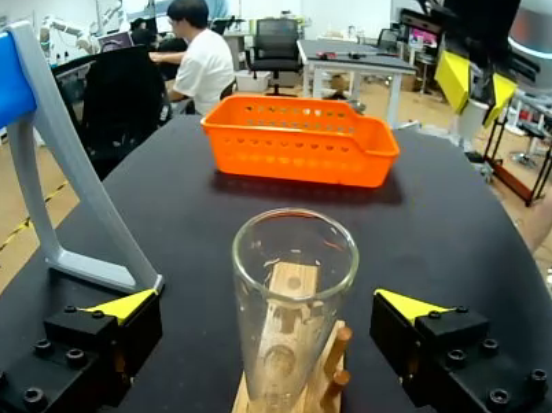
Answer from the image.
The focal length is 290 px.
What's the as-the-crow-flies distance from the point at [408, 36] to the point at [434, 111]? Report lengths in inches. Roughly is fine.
65 inches
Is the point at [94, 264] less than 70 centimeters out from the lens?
yep
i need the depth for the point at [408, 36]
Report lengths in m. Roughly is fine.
3.83 meters
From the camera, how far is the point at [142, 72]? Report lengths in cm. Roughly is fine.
88 centimeters
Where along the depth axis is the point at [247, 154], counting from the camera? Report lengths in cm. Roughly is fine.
42 centimeters
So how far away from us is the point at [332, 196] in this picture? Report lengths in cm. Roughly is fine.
41 centimeters
